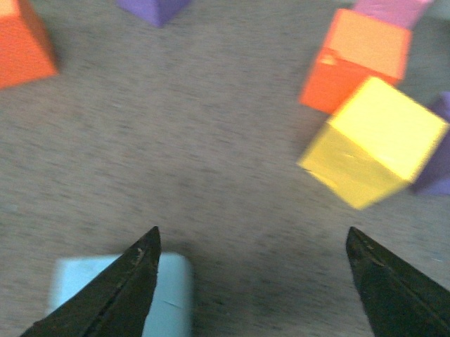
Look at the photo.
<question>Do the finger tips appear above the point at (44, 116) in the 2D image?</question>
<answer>No.</answer>
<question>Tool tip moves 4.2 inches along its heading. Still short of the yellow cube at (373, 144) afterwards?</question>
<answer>No</answer>
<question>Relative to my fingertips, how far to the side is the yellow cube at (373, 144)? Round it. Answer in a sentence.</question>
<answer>The lateral offset of the yellow cube at (373, 144) from the gripper fingertips is 7 centimetres to the right.</answer>
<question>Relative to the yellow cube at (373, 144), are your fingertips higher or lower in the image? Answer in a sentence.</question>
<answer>In the image, the fingertips appear lower than the yellow cube at (373, 144).</answer>
